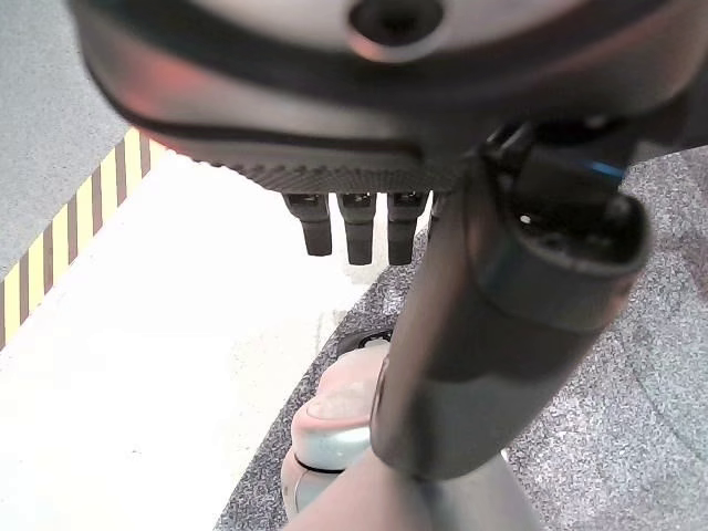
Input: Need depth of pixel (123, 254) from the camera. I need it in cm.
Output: 53.9 cm
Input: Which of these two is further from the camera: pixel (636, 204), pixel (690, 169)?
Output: Pixel (690, 169)
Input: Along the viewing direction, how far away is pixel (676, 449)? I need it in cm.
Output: 48.0 cm
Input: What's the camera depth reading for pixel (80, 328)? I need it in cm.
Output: 52.9 cm
